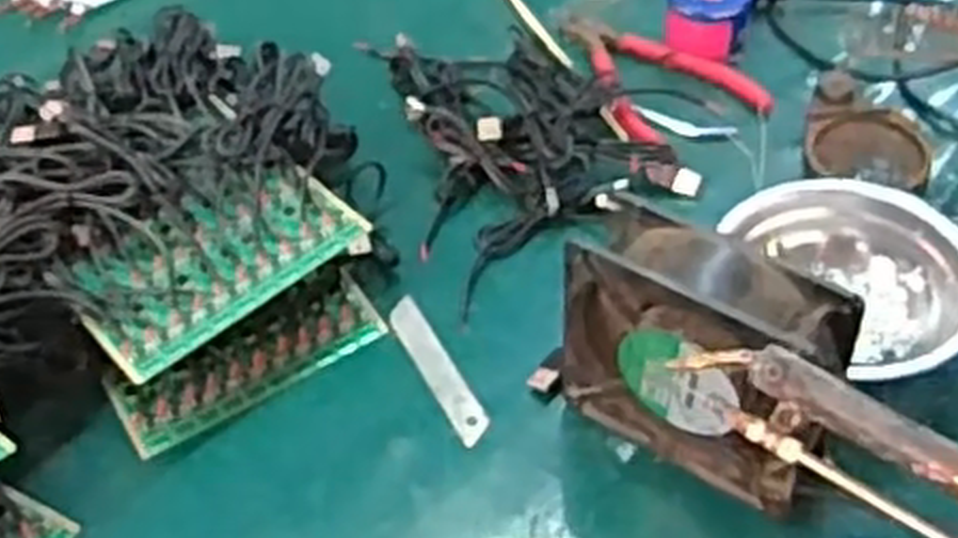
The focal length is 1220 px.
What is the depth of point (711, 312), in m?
0.522
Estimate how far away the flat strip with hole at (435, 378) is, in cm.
63.2
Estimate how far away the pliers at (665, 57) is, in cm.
75.9
